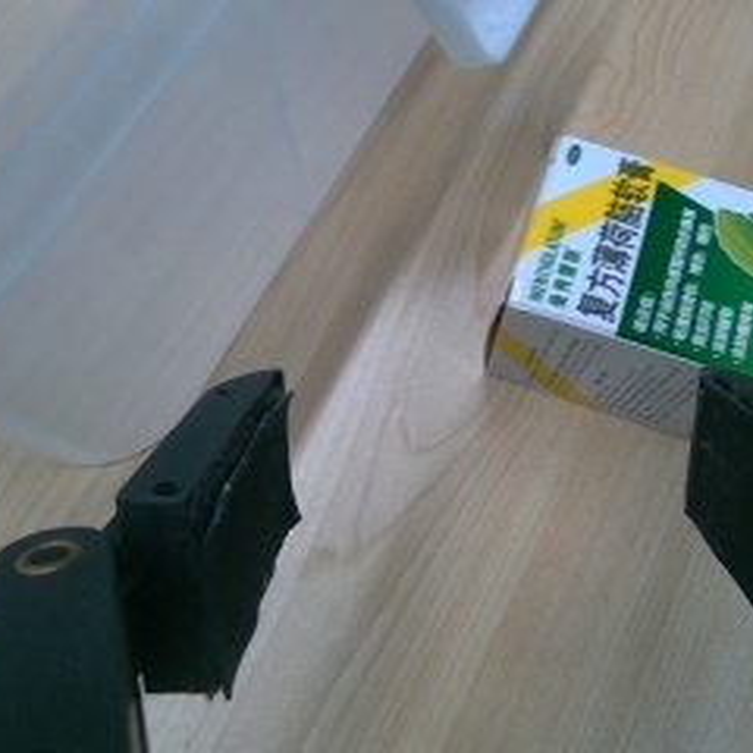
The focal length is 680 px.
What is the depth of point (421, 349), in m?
0.18
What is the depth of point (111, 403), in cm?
17.7
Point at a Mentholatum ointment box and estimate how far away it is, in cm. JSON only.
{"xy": [657, 290], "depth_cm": 14.4}
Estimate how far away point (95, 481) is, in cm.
17.1
